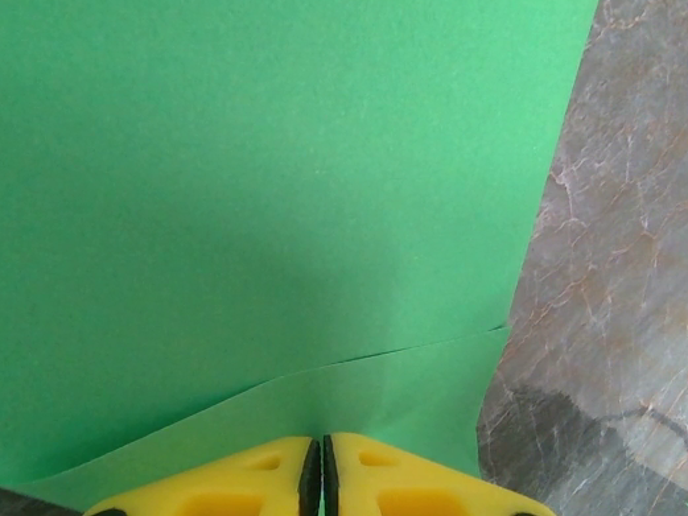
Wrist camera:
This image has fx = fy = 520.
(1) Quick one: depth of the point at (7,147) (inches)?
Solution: 2.0 inches
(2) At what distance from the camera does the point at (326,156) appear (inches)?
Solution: 2.9 inches
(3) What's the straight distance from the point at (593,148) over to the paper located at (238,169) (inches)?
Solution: 3.4 inches
